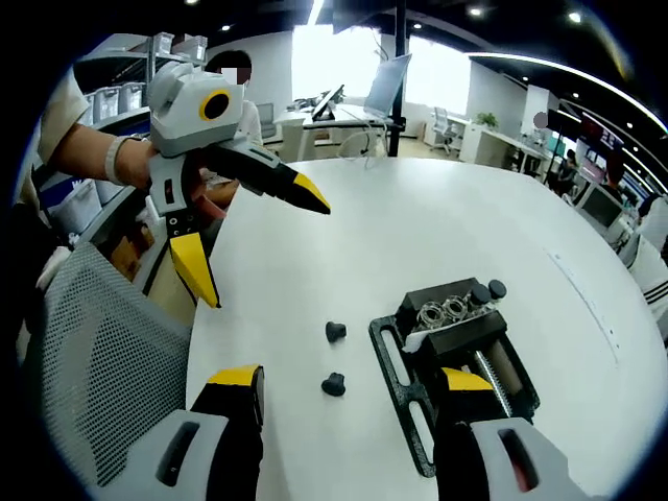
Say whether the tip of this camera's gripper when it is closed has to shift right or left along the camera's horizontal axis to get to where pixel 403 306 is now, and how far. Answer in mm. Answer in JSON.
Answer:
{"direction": "right", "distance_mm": 46}

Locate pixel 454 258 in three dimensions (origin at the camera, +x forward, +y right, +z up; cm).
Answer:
(26.4, 14.4, 0.8)

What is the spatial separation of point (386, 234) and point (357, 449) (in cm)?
25.6

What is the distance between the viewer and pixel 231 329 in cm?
18.8

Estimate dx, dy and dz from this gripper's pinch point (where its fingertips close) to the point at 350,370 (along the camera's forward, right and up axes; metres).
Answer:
(0.040, 0.001, -0.024)

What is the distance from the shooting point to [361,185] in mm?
416

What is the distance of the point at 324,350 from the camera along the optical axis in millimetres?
179

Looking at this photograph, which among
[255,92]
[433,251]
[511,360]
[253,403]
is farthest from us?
[255,92]

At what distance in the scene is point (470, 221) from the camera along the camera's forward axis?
1.092 feet

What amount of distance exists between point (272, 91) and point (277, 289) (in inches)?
168.96

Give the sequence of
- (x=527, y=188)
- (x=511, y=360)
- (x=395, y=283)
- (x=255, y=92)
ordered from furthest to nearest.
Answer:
1. (x=255, y=92)
2. (x=527, y=188)
3. (x=395, y=283)
4. (x=511, y=360)

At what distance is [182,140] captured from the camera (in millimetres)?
116

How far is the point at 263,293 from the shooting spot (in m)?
0.221

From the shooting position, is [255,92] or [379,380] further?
[255,92]

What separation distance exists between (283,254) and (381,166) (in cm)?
37.4

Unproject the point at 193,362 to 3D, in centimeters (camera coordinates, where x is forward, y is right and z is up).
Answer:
(15.7, -14.1, -9.2)

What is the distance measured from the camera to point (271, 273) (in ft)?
0.796

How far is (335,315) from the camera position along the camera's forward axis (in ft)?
0.672

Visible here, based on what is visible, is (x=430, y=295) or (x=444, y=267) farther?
(x=444, y=267)

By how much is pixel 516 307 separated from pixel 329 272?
231 millimetres

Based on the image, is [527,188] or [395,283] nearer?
[395,283]

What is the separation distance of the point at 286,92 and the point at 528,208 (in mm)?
4157

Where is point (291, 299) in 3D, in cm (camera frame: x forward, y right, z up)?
(21.7, -5.3, -3.5)

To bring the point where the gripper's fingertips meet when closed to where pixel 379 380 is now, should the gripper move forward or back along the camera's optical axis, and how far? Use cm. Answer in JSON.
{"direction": "forward", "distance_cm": 3.4}

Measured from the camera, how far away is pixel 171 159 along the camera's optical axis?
120mm

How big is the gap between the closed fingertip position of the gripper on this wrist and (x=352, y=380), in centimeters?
4.6

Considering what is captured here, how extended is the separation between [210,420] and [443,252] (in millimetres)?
295
